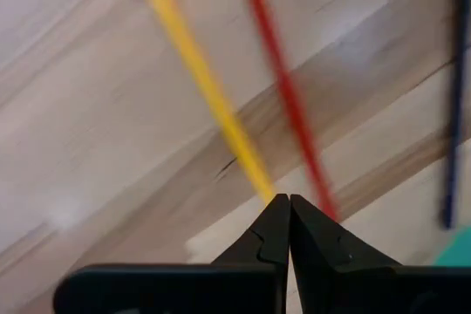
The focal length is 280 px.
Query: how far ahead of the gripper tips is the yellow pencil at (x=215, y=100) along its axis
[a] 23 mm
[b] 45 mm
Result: [b] 45 mm
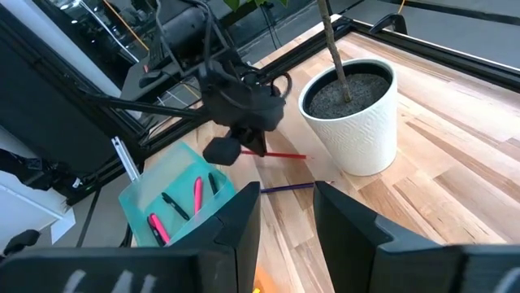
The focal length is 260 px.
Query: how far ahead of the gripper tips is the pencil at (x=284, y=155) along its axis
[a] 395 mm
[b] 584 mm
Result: [a] 395 mm
